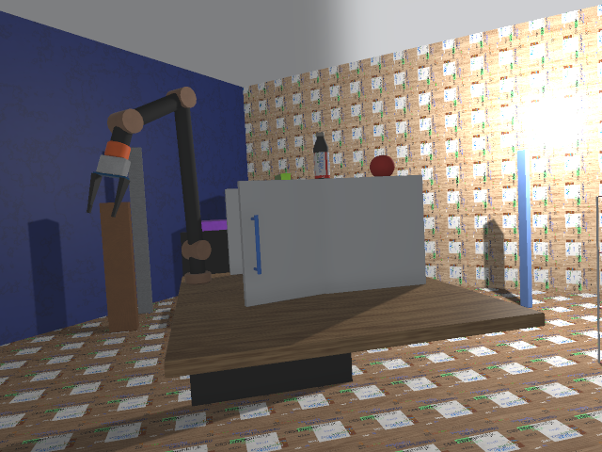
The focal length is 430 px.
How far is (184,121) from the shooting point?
147.2 cm

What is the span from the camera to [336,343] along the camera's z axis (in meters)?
0.837

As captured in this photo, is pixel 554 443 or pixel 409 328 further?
pixel 554 443

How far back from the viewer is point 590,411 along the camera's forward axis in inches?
72.50

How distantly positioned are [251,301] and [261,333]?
243mm

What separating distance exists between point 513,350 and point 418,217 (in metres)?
1.760

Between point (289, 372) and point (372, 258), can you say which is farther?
point (289, 372)

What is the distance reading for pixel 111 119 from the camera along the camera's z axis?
1270 millimetres

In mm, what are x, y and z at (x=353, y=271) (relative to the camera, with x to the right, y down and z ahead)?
(153, 134, 1266)

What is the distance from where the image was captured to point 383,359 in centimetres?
256.0

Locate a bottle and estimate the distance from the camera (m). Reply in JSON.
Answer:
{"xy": [321, 157], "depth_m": 1.469}

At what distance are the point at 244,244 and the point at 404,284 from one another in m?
0.513

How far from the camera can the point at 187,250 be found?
59.56 inches

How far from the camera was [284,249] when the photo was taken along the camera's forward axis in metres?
1.178

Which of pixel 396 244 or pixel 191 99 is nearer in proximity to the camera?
pixel 396 244

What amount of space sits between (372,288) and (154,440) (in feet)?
3.921

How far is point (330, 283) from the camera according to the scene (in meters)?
1.253

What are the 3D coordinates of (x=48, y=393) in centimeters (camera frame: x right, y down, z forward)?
(-135.8, 89.7, 231.8)
